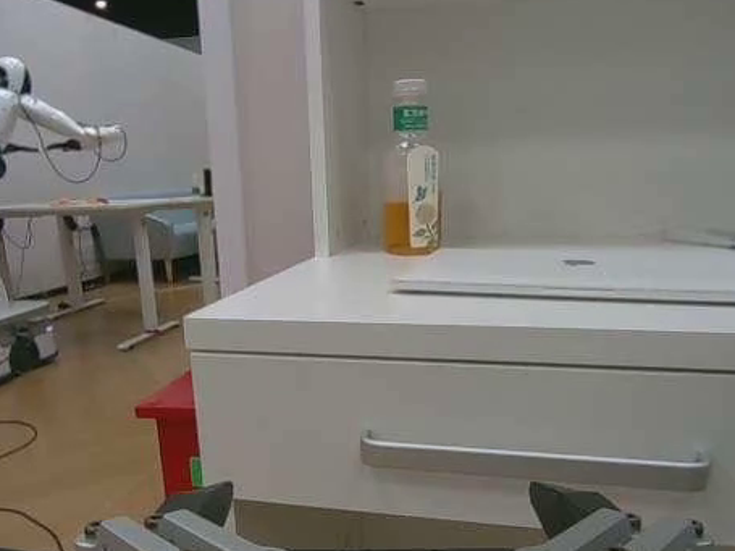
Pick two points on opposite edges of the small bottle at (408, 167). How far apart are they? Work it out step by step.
True span ≈ 5.9 cm
Endpoints: (385, 167), (438, 167)
Span in the image = 438 − 385 = 53 px
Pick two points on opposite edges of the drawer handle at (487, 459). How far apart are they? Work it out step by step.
True span ≈ 20.4 cm
Endpoints: (360, 451), (708, 473)
Span in the image = √((708 − 360)² + (473 − 451)²) = 349 px
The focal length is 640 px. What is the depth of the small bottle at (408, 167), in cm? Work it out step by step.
Distance from the camera = focal length × true span / span in the image = 640 × 5.9 / 53 = 71.2 cm
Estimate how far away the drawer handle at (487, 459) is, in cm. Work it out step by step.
Distance from the camera = focal length × true span / span in the image = 640 × 20.4 / 349 = 37.4 cm
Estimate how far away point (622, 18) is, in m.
0.789
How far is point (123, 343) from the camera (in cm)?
305.3
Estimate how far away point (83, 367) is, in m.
2.768
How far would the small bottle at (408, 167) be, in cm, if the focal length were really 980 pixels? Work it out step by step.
Distance from the camera = focal length × true span / span in the image = 980 × 5.9 / 53 = 109.1 cm
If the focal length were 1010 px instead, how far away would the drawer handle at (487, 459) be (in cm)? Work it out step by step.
Distance from the camera = focal length × true span / span in the image = 1010 × 20.4 / 349 = 59.0 cm
